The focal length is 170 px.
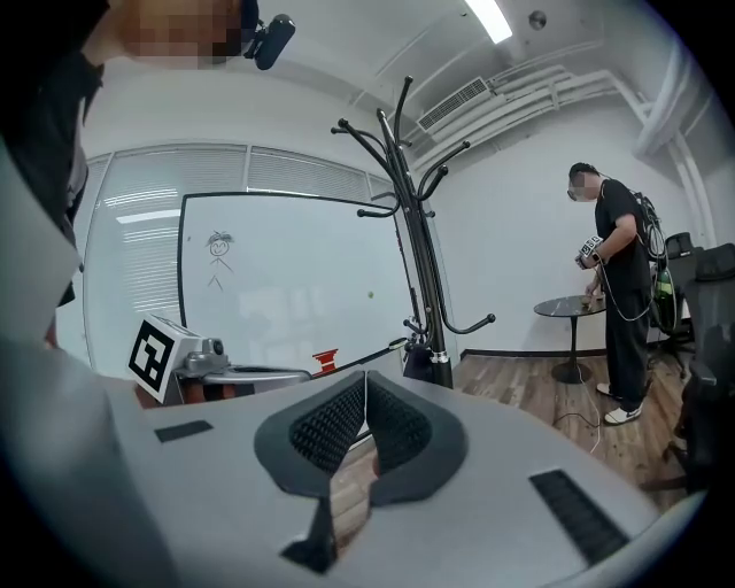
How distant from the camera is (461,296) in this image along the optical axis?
2184mm

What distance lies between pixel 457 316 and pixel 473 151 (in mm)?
2317

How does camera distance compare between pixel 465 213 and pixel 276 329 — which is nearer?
pixel 276 329

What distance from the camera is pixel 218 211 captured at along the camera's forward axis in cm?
56.7

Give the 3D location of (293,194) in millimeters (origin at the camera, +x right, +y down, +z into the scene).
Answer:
(-373, -481, 762)

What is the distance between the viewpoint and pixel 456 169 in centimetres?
198.8

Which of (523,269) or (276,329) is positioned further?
(523,269)

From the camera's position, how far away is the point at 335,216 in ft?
2.88

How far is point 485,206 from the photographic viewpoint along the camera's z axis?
6.014 feet

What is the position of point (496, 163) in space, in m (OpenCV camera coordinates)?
(1.629, -1.626, 1.616)

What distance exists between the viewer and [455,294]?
223.3 cm

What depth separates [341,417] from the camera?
78mm

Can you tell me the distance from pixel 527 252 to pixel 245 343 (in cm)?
260.3

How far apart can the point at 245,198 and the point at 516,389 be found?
248.7cm

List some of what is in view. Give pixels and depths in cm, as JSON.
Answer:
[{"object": "whiteboard", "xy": [288, 270], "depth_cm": 72.0}]

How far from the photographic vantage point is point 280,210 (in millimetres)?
721

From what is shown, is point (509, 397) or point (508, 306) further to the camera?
point (508, 306)

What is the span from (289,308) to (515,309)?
2.36m
